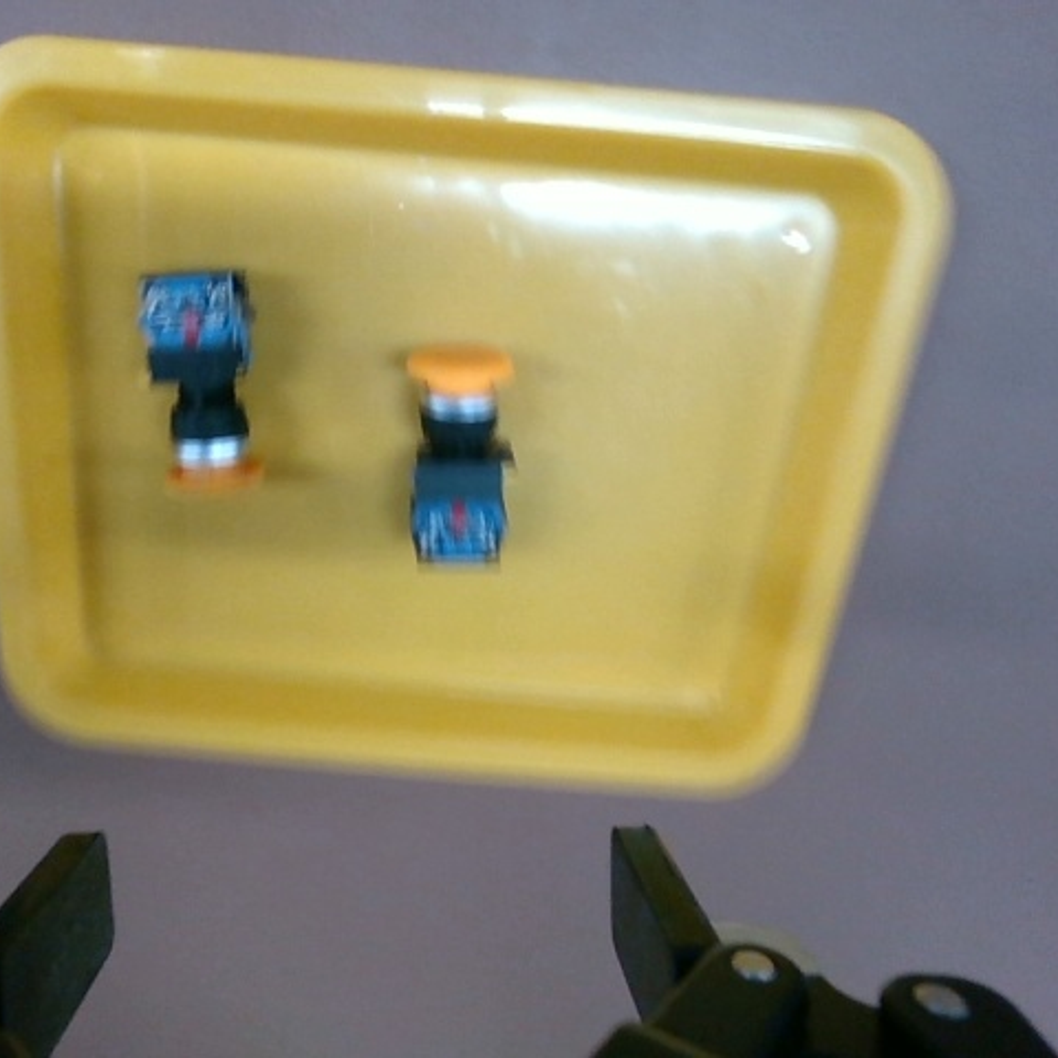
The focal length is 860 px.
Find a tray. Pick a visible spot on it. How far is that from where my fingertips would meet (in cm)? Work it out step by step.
Where the fingertips would meet: pixel (361, 843), depth ≈ 16.4 cm
Tray: pixel (677, 441), depth ≈ 33.7 cm
Forward = object depth − fingertip depth = 33.7 − 16.4 = 17.3 cm
Right of the fingertips ≈ 11.4 cm
Down from the fingertips ≈ -9.6 cm
Straight-line distance = √(forward² + right² + down²) = √(17.3² + 11.4² + (-9.6)²) = 22.8 cm
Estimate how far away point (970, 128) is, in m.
0.294
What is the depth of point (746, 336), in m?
0.321
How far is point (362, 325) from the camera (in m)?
0.325
